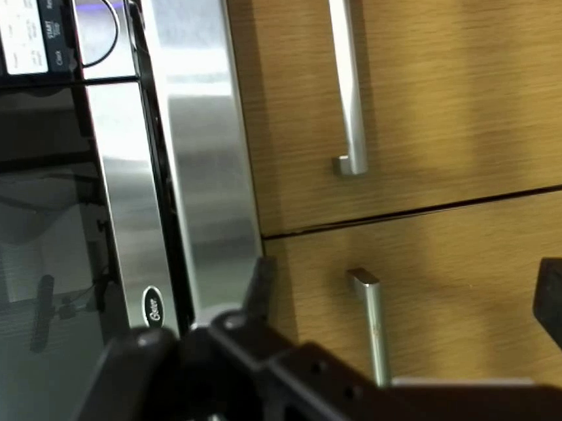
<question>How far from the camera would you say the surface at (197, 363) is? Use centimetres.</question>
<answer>about 11.2 centimetres</answer>
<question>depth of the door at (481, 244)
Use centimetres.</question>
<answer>about 29.3 centimetres</answer>
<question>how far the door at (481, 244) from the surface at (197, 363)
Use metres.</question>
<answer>about 0.232 metres</answer>
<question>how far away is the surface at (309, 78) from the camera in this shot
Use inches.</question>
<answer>about 10.3 inches</answer>
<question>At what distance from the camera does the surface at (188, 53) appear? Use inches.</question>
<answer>about 8.9 inches</answer>
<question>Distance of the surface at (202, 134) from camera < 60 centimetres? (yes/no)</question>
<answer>yes</answer>
